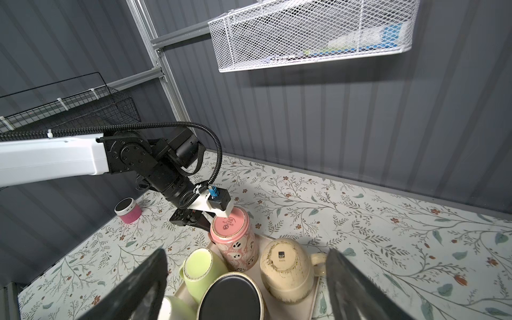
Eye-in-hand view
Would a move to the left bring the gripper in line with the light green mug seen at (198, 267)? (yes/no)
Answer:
Yes.
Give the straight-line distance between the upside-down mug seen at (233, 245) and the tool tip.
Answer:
About 287 millimetres.
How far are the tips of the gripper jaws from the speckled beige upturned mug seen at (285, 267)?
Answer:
About 255 millimetres.
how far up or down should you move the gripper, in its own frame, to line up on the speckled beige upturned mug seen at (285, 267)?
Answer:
Down: 207 millimetres.
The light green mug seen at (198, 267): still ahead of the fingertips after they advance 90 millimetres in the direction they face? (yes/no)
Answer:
Yes.
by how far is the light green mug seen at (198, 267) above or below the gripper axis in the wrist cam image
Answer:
Down: 233 millimetres.
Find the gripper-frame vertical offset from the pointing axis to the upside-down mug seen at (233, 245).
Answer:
Down: 218 millimetres.
